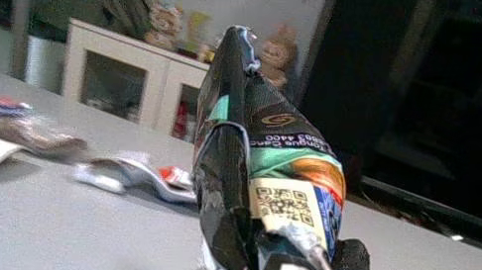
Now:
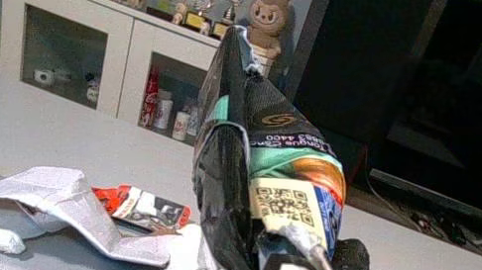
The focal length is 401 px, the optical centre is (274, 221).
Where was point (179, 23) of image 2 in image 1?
[202, 60]
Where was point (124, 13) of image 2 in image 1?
[160, 54]
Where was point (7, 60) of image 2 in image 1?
[70, 89]
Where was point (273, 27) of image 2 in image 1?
[280, 62]
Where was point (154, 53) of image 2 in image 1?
[183, 85]
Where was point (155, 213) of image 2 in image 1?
[191, 183]
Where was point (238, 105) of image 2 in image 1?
on the gripper
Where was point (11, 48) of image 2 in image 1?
[72, 83]
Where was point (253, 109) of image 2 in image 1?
on the gripper
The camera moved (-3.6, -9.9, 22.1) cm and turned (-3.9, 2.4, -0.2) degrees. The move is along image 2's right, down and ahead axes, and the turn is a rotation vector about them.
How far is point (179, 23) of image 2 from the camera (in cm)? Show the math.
Same point in image 1: (202, 60)
Lens distortion: small
Corrected for the turn = (202, 60) rotated by (3.9, -2.4, 0.2) degrees = (183, 26)
Shift in x = 183 - 179 = 4 px, too small to triangulate
Estimated depth ~ 125.6 cm
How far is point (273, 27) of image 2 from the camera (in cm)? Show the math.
Same point in image 1: (280, 62)
Lens distortion: small
Corrected for the turn = (280, 62) rotated by (3.9, -2.4, 0.2) degrees = (264, 29)
Shift in x = 264 - 273 = -9 px, too small to triangulate
Estimated depth ~ 123.4 cm
